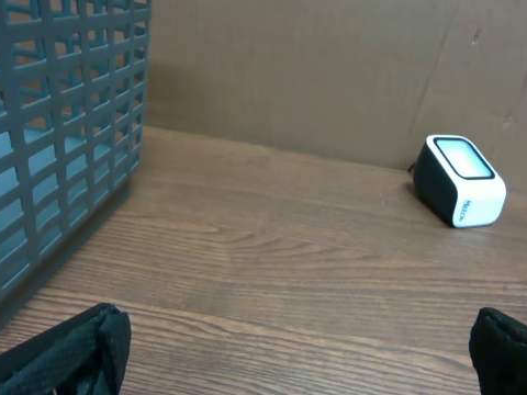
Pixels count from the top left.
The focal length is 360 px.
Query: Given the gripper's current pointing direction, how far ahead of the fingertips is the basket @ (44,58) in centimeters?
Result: roughly 16.0 cm
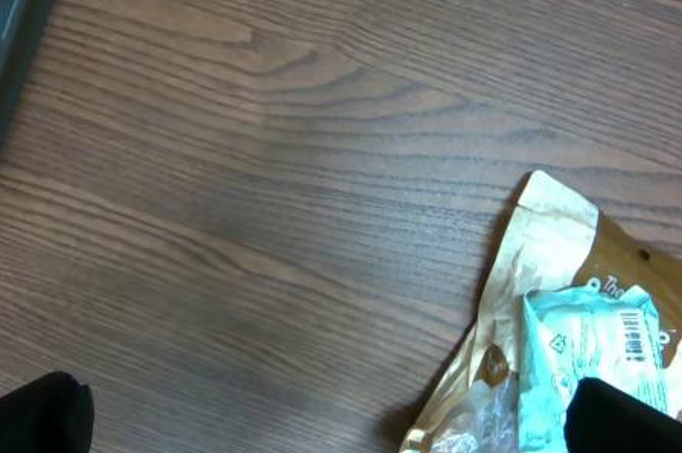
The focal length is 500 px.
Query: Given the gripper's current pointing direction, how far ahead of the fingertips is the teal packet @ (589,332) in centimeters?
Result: roughly 12.1 cm
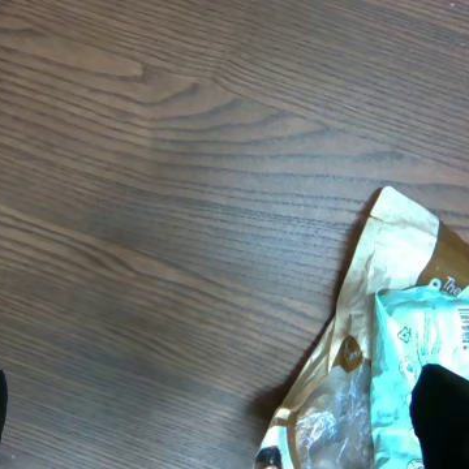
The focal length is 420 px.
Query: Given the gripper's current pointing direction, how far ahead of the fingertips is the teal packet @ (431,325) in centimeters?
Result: roughly 12.1 cm
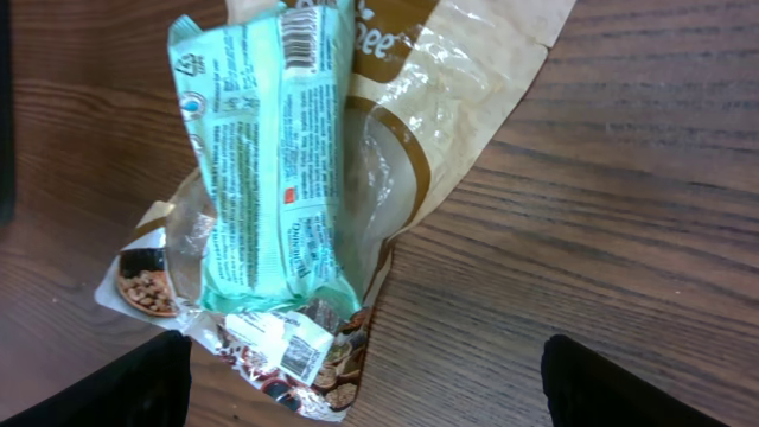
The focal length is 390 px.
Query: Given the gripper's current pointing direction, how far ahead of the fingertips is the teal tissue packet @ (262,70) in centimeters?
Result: roughly 8.4 cm
